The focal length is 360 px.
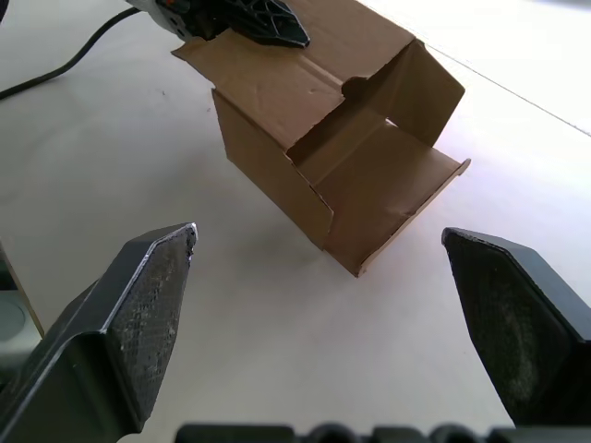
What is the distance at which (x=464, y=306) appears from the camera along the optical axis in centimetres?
9.4

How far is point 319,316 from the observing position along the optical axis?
198 mm

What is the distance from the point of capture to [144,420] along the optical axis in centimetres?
6.9

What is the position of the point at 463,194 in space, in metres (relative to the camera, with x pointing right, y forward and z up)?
(0.105, 0.233, 0.017)

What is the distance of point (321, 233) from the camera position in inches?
8.05

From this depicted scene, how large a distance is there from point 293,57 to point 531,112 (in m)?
0.185

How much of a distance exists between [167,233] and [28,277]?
187mm

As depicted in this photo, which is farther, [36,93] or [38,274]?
[36,93]

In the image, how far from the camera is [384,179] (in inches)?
9.61

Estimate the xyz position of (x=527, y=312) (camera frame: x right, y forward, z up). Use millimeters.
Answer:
(43, 67, -17)

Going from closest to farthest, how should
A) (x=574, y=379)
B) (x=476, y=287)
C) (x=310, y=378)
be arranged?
(x=574, y=379) < (x=476, y=287) < (x=310, y=378)

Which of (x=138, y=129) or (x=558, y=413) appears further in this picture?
(x=138, y=129)

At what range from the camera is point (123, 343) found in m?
0.062

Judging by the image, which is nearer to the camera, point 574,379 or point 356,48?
point 574,379

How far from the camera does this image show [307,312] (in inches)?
7.83

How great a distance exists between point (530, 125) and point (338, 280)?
0.185 metres

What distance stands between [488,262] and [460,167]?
16.9 centimetres

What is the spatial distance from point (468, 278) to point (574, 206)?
189 mm

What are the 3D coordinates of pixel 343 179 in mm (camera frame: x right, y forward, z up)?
(31, 247, 28)

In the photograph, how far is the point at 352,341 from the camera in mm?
189

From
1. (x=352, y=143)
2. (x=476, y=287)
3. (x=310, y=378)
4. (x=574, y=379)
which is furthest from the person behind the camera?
(x=352, y=143)

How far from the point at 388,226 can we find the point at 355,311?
0.056 meters

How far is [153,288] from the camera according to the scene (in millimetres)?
74
